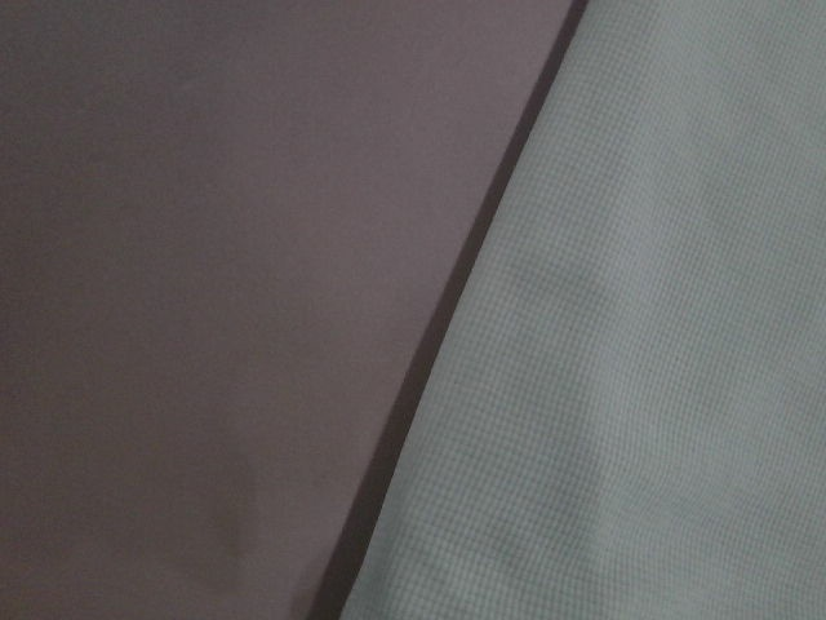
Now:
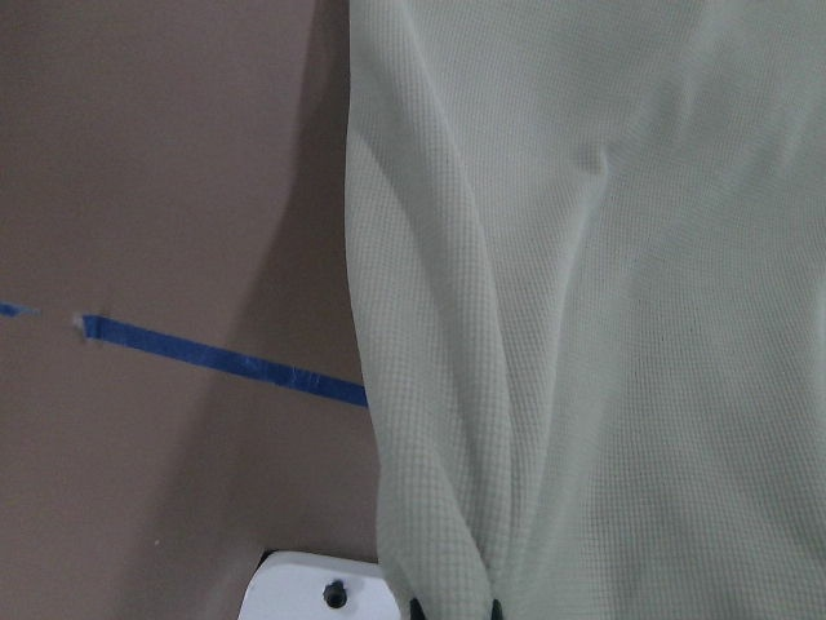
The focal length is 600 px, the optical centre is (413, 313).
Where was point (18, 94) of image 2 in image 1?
out of view
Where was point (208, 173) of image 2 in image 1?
out of view
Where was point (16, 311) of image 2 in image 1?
out of view
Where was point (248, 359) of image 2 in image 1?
out of view
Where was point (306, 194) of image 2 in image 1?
out of view
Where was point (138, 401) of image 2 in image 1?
out of view
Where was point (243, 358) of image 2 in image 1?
out of view
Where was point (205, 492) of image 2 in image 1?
out of view
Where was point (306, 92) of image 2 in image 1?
out of view
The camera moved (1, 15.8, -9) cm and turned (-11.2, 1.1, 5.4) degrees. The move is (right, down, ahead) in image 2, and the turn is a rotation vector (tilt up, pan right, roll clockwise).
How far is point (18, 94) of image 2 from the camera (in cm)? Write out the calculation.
Match in image 1: out of view, so can't triangulate
Depth by eye ≈ 24.7 cm
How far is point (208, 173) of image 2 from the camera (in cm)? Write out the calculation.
Match in image 1: out of view, so can't triangulate
Depth by eye ≈ 26.4 cm
